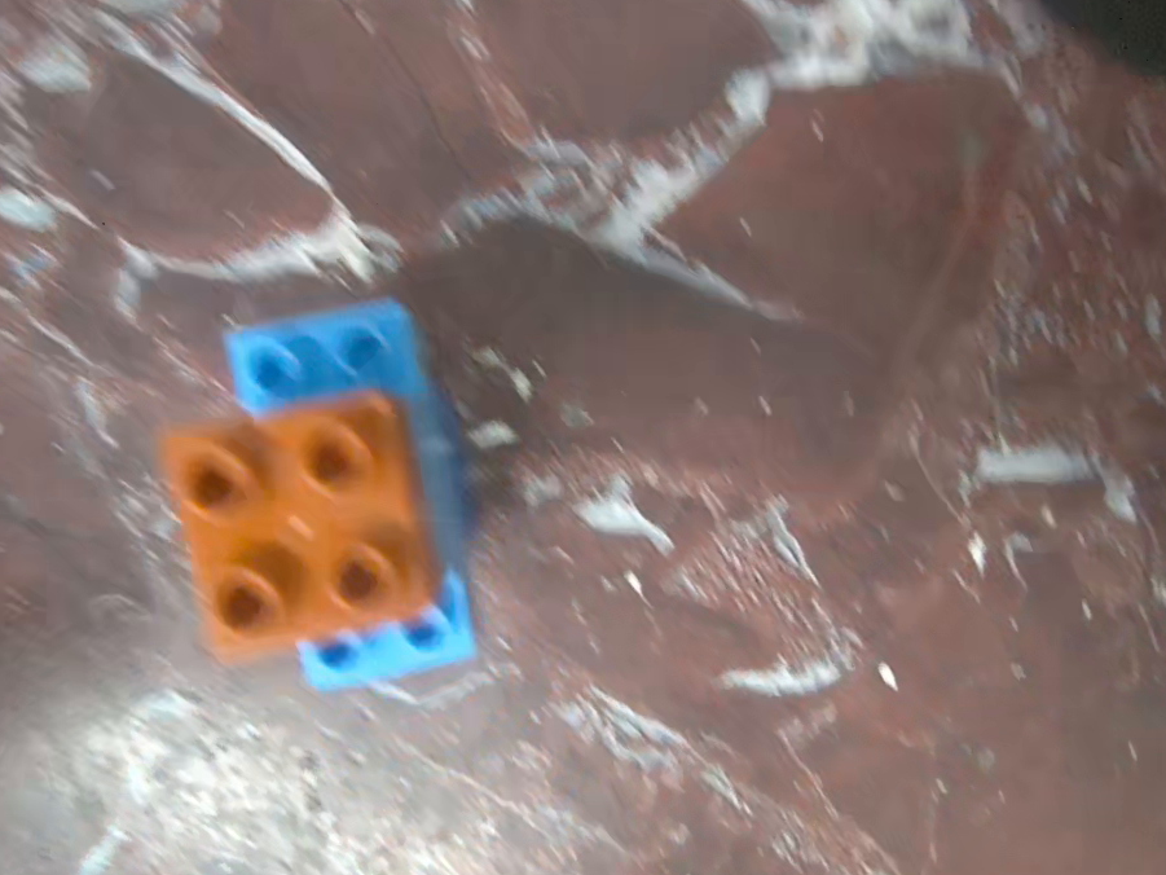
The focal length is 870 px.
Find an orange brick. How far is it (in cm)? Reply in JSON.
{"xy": [300, 506], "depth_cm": 12.4}
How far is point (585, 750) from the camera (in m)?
0.234
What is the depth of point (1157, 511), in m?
0.246
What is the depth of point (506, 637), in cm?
22.8
